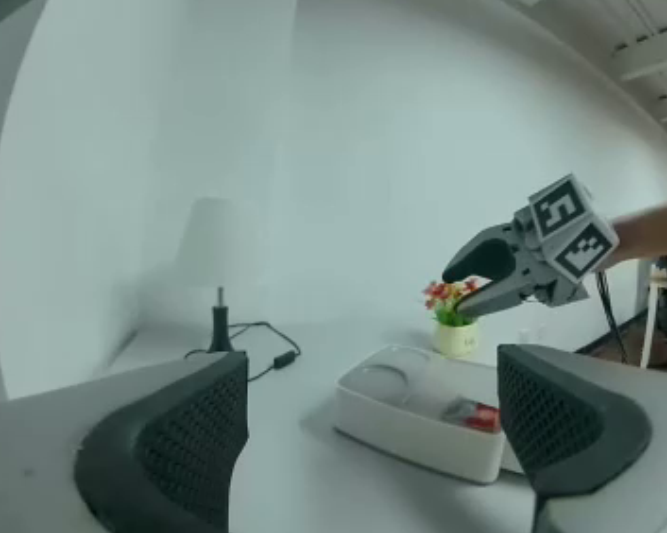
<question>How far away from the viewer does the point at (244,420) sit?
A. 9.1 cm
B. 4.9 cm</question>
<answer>A</answer>
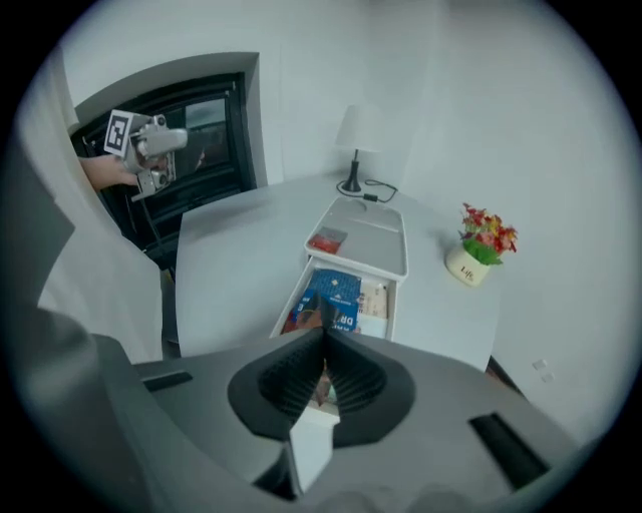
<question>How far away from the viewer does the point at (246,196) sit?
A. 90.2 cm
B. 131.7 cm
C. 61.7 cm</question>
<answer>C</answer>
